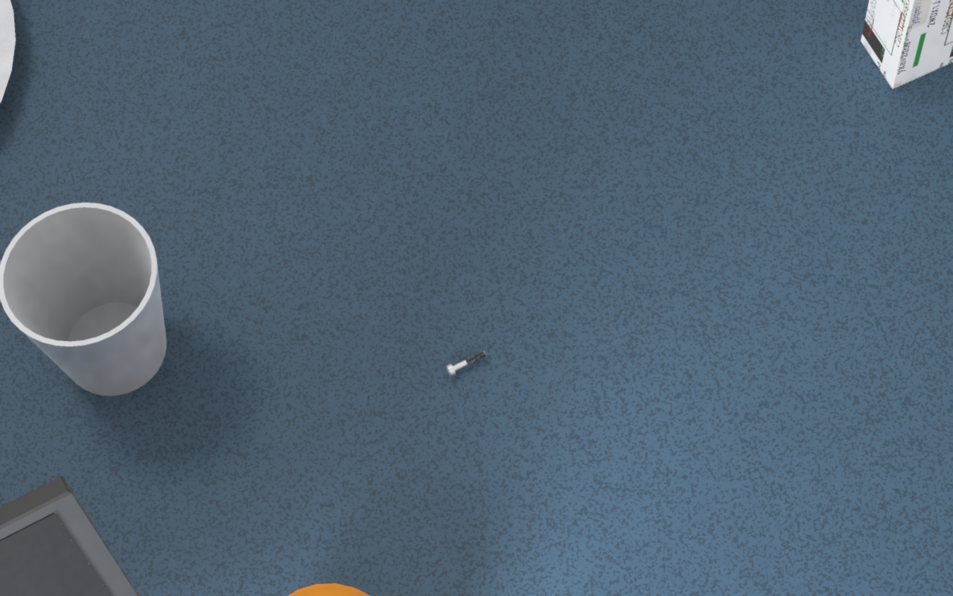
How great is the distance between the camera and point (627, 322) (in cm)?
124.4

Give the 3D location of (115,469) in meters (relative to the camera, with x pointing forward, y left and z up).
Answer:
(1.221, 0.210, -0.099)

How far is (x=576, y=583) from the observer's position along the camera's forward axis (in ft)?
3.86

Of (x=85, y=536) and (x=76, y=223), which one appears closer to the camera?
(x=85, y=536)

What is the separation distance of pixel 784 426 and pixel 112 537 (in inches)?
15.37

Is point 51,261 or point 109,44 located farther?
point 109,44

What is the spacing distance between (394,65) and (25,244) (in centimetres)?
27.6

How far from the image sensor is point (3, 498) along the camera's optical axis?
1.22m

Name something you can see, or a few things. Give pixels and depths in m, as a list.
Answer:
- bolt [464, 363]: 1.232 m

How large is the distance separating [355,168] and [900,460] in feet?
1.23

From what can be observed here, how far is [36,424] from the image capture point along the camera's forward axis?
1.24 metres

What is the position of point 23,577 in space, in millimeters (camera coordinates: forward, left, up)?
(799, 172, -106)

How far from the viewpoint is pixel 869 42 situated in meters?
1.31

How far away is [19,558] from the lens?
783 mm

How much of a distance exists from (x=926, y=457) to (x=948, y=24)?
10.38 inches

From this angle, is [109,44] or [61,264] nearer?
[61,264]

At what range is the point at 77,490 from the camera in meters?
1.22

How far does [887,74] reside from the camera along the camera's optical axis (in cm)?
130.2
